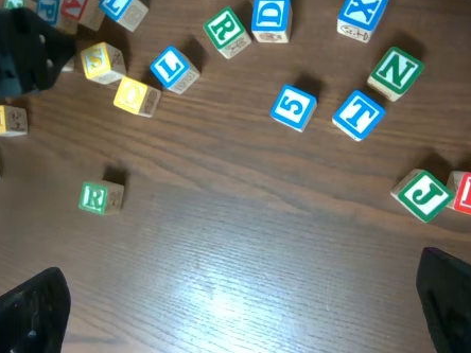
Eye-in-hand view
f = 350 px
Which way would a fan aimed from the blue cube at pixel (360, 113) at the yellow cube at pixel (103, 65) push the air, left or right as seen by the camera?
Left.
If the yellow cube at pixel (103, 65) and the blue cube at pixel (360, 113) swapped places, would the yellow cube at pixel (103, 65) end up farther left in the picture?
No.
